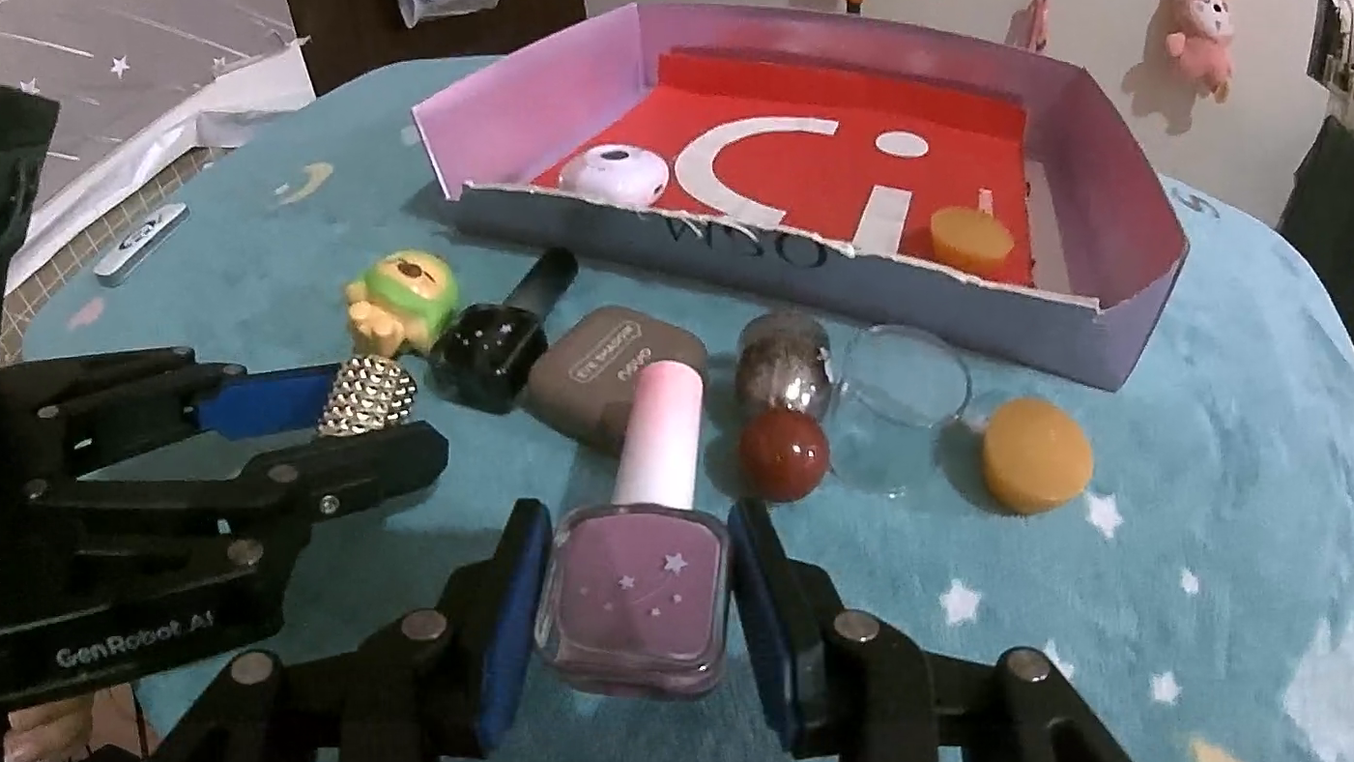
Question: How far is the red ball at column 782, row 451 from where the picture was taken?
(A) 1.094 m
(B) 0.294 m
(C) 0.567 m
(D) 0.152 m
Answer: (D)

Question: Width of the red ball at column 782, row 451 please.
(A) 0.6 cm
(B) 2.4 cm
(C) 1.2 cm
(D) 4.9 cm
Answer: (B)

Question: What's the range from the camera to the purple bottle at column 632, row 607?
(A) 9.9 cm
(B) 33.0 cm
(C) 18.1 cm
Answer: (A)

